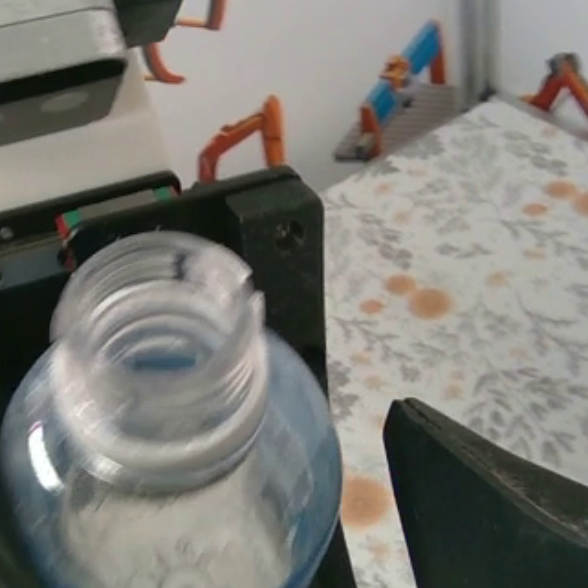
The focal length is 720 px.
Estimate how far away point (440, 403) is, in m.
0.613
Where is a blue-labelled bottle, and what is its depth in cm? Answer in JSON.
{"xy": [173, 468], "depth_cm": 10.5}
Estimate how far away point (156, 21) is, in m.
0.149
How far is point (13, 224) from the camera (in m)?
0.170
